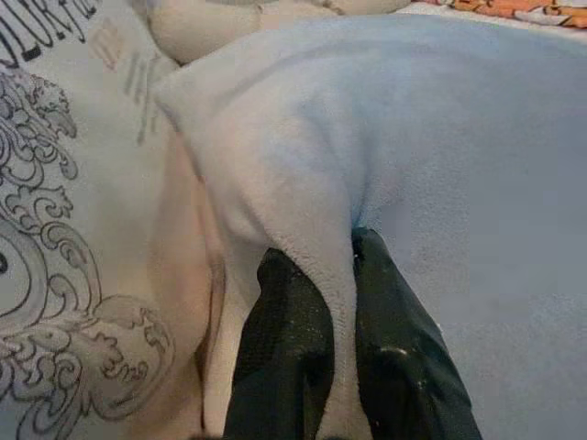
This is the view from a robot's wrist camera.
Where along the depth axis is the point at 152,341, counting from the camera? 6.9 inches.
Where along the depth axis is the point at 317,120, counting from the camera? 4.0 inches.
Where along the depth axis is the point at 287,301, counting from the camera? 2.6 inches.
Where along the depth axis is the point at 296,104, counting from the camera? 4.1 inches.
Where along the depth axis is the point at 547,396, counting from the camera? 3.8 inches.
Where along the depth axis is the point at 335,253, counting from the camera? 2.9 inches.
